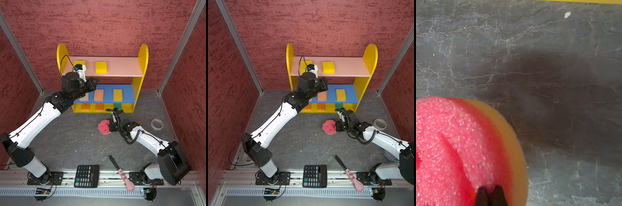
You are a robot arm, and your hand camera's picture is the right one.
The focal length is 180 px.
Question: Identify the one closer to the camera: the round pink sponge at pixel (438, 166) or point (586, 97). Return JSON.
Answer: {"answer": "round pink sponge at pixel (438, 166)"}

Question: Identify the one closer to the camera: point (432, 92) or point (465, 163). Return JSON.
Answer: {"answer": "point (465, 163)"}

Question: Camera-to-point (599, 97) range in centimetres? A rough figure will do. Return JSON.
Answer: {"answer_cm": 19}

